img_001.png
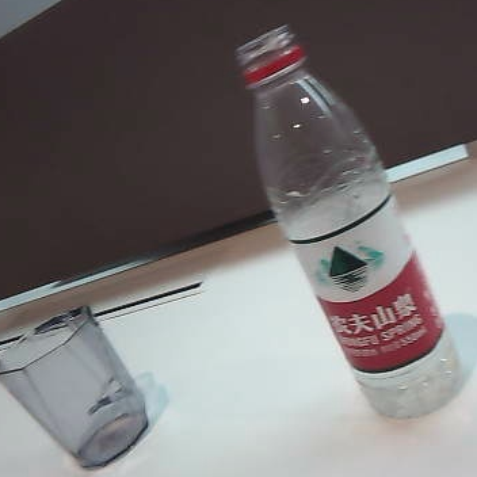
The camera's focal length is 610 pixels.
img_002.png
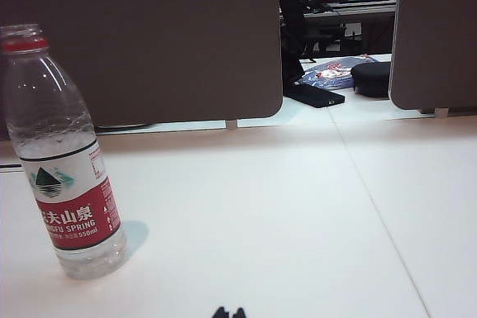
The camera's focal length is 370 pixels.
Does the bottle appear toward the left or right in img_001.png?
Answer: Right
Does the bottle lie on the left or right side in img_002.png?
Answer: Left
